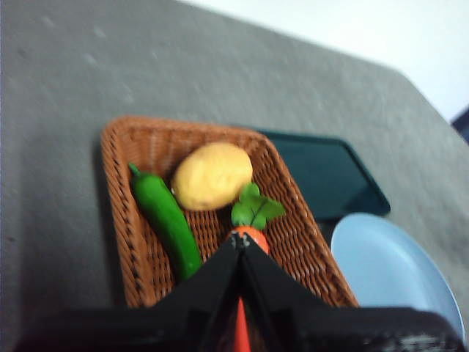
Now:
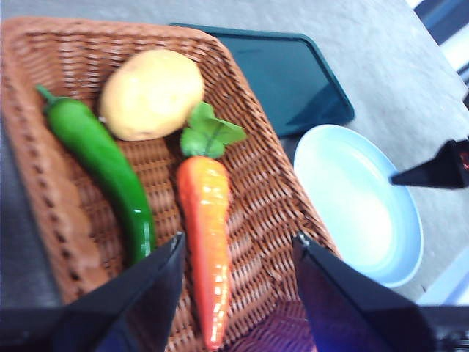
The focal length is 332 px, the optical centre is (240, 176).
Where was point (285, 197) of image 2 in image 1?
[319, 271]
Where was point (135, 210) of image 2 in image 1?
[189, 265]
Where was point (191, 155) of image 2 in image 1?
[238, 225]
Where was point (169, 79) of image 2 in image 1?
[227, 164]
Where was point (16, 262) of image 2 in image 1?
[90, 299]
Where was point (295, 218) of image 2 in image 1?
[329, 292]
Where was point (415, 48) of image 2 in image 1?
[451, 154]
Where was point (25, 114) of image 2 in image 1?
[122, 181]
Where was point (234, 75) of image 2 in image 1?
[278, 164]
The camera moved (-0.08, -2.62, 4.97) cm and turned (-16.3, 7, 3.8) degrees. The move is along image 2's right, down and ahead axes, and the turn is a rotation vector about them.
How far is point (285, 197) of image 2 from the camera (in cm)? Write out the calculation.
In image 1: (319, 271)
Lens distortion: small
With the camera's turn undone = (319, 271) rotated by (16.3, -7, -3.8) degrees = (278, 169)
Shift in y = 169 - 197 = -28 px
Pixels from centre = 169 - 176 = -7 px
Depth = (focal length * move down - pixels from centre * move ahead) / shift = (332 * (-2.62) - (-7) * 4.97) / (-28) = (-869.84 - (-34.79)) / (-28) = -835.05 / (-28) = 29.8 cm
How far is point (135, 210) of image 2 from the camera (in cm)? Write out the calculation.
In image 1: (189, 265)
Lens distortion: small
With the camera's turn undone = (189, 265) rotated by (16.3, -7, -3.8) degrees = (152, 174)
Shift in y = 174 - 210 = -36 px
Pixels from centre = 174 - 176 = -2 px
Depth = (focal length * move down - pixels from centre * move ahead) / shift = (332 * (-2.62) - (-2) * 4.97) / (-36) = (-869.84 - (-9.94)) / (-36) = -859.9 / (-36) = 23.9 cm
